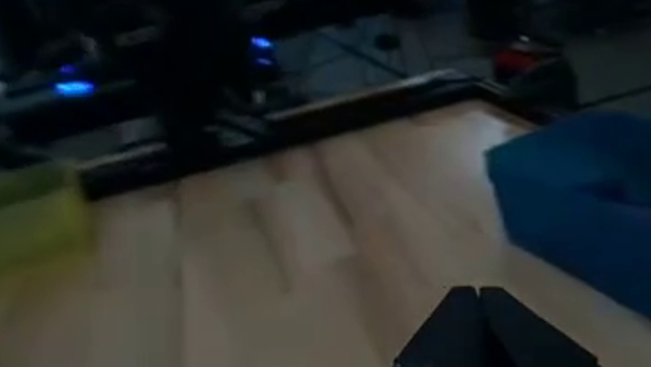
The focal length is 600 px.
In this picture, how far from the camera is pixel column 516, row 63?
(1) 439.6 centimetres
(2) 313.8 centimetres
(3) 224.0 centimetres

2

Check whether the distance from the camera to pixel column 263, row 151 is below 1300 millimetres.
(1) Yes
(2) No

1

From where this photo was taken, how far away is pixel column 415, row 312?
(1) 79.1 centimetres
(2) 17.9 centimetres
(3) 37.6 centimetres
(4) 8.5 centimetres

3

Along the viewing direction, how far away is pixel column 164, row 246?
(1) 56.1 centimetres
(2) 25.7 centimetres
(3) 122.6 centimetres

1

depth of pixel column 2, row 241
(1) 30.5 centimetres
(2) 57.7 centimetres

2

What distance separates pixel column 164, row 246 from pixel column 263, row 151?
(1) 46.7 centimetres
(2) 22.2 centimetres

2

